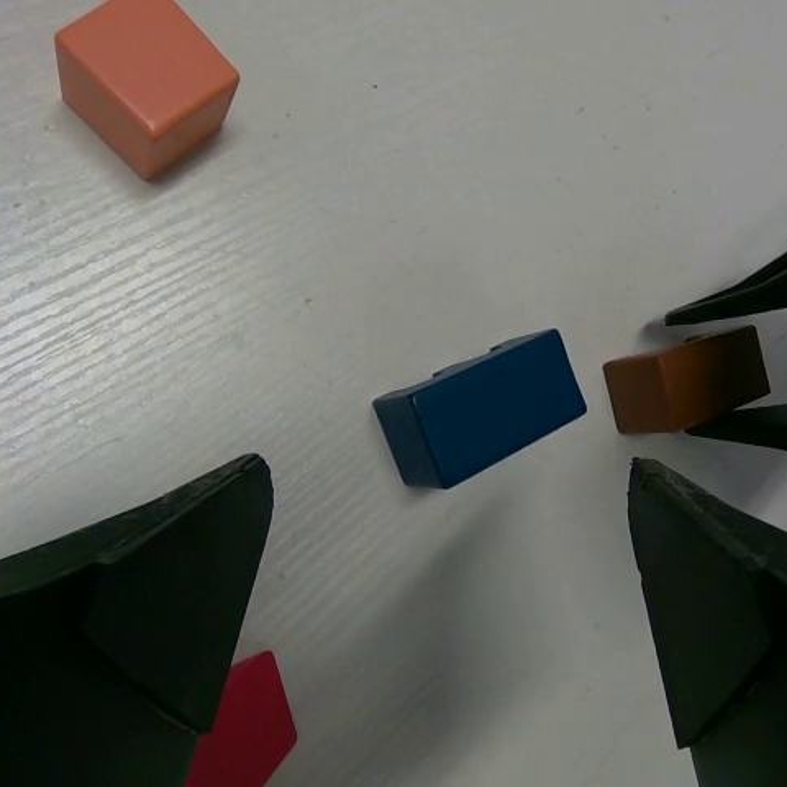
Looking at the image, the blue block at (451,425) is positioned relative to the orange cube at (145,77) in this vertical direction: down.
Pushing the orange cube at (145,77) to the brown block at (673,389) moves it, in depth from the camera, farther
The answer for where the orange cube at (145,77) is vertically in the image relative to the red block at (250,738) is up.
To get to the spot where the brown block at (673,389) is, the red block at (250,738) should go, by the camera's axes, 0.132 m right, 0.093 m up and 0.067 m forward.
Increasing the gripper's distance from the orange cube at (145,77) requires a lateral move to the right.
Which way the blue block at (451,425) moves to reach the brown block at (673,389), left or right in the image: right.
